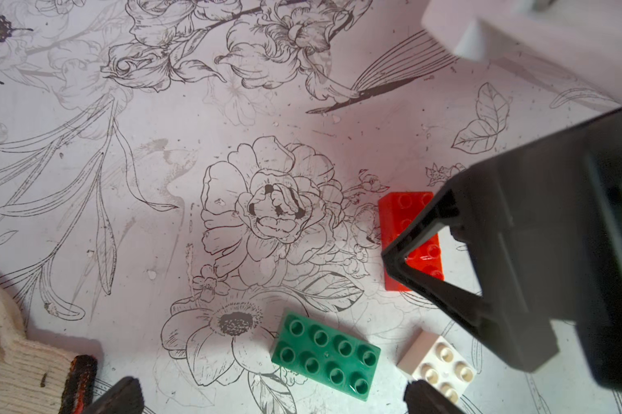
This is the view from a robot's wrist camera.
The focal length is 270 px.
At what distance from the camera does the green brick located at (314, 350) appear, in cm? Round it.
roughly 17 centimeters
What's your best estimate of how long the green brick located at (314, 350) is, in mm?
roughly 64 millimeters
